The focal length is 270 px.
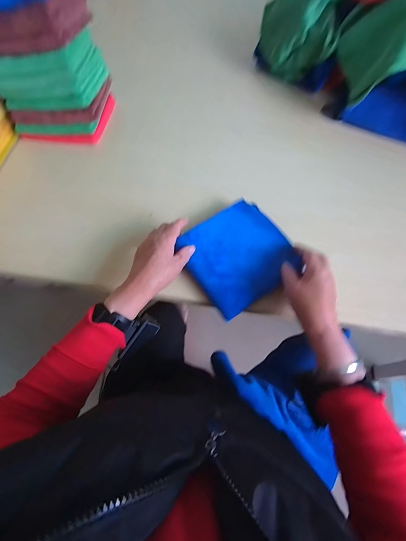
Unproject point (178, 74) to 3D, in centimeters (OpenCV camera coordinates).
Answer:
(-11.9, -94.2, 129.6)

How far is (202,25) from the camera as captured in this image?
1189 mm

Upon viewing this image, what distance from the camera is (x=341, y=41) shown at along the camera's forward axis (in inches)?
23.28

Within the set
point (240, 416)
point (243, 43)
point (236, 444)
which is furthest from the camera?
point (243, 43)

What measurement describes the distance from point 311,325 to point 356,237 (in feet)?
1.53

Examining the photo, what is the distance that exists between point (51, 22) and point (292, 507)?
2.264 feet

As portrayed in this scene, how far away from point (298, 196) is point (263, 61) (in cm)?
37.9

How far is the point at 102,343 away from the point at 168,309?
0.39 m

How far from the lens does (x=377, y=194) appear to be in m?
0.67

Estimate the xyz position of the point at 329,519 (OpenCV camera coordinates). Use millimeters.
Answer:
(86, 169, 182)

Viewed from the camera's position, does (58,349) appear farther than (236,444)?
Yes

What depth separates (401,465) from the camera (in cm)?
26.1

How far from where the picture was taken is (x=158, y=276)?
15.16 inches

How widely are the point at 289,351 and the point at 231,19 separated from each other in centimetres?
140.6

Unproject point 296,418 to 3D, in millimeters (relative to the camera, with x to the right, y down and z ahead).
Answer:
(163, 259, 470)

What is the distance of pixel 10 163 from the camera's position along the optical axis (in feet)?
1.97

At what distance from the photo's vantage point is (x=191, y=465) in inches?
7.49

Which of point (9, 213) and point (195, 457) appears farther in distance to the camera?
point (9, 213)

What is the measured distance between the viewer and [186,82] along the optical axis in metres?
1.32

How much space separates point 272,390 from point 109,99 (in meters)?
0.76

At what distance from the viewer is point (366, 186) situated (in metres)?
0.68

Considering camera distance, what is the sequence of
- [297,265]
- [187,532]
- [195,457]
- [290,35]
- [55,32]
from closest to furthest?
[187,532] → [195,457] → [297,265] → [55,32] → [290,35]

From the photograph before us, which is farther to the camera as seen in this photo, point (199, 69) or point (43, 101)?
point (199, 69)
